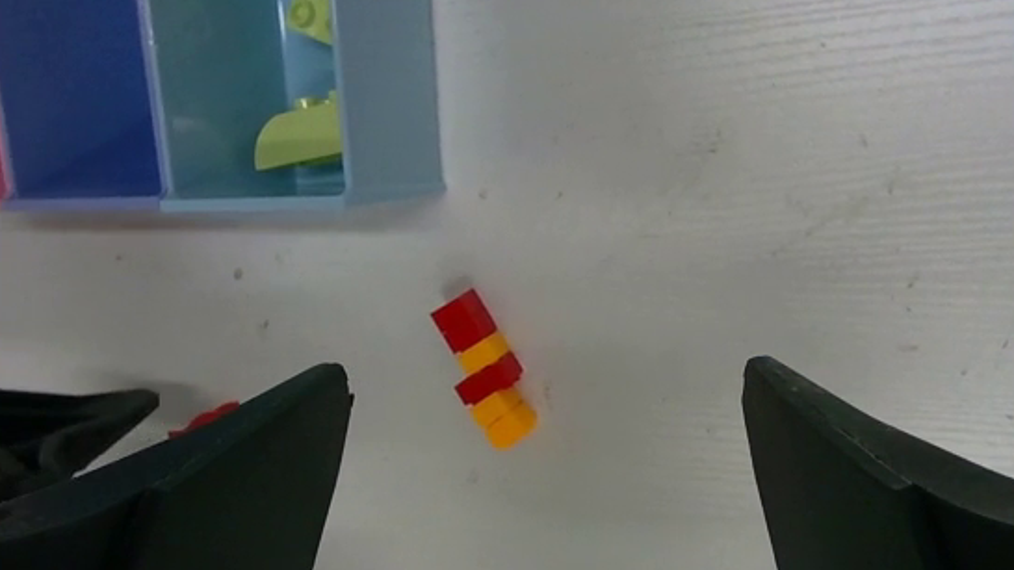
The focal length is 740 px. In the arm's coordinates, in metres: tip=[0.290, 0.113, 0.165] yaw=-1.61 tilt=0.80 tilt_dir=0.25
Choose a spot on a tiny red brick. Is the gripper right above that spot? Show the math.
Tiny red brick: pixel (498, 377)
Where the gripper would land: (661, 288)
Offset right in the picture ≈ -0.064 m
Offset up in the picture ≈ -0.036 m
Picture right, in the arm's axes = (cos(yaw), sin(yaw)) = (cos(-1.61), sin(-1.61)) = (-0.039, -0.999)
Picture up, in the arm's axes = (-sin(yaw), cos(yaw)) = (0.999, -0.039)
Move = offset right × picture right + offset up × picture up = -0.064 × (-0.039, -0.999) + (-0.036) × (0.999, -0.039) = (-0.033, 0.065) m
Goal = tip + move = (0.290, 0.113) + (-0.033, 0.065) = (0.257, 0.178) m
Length of the move = √((-0.033)² + 0.065²) = 0.073 m
Lined up (within 0.02 m)? 0.073 ≥ 0.02, so no
